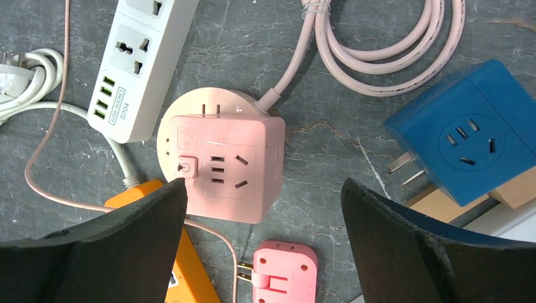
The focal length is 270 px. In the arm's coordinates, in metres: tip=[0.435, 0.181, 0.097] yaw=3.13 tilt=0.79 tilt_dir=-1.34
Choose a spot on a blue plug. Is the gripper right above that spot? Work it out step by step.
Blue plug: pixel (464, 127)
Going straight down, the gripper lands at: (265, 181)
Error right in the image ~ 0.106 m
Error up in the image ~ 0.030 m
Image right, in the arm's axes = (cos(yaw), sin(yaw)) = (cos(3.13), sin(3.13)) = (-1.000, 0.012)
Image up, in the arm's axes = (-sin(yaw), cos(yaw)) = (-0.012, -1.000)
Move = error right * image right + error up * image up = 0.106 * (-1.000, 0.012) + 0.030 * (-0.012, -1.000) = (-0.106, -0.029) m
Target = tip + move = (0.435, 0.181) + (-0.106, -0.029) = (0.329, 0.152) m
Length of the move = sqrt((-0.106)**2 + (-0.029)**2) = 0.110 m
Lined up (within 0.02 m)? 0.110 >= 0.02, so no
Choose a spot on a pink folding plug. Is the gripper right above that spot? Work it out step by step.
Pink folding plug: pixel (284, 268)
Going straight down, the gripper lands at: (265, 181)
Error right in the image ~ -0.001 m
Error up in the image ~ -0.092 m
Image right, in the arm's axes = (cos(yaw), sin(yaw)) = (cos(3.13), sin(3.13)) = (-1.000, 0.012)
Image up, in the arm's axes = (-sin(yaw), cos(yaw)) = (-0.012, -1.000)
Move = error right * image right + error up * image up = -0.001 * (-1.000, 0.012) + (-0.092) * (-0.012, -1.000) = (0.002, 0.092) m
Target = tip + move = (0.435, 0.181) + (0.002, 0.092) = (0.437, 0.273) m
Length of the move = sqrt(0.002**2 + 0.092**2) = 0.092 m
Lined up (within 0.02 m)? 0.092 >= 0.02, so no
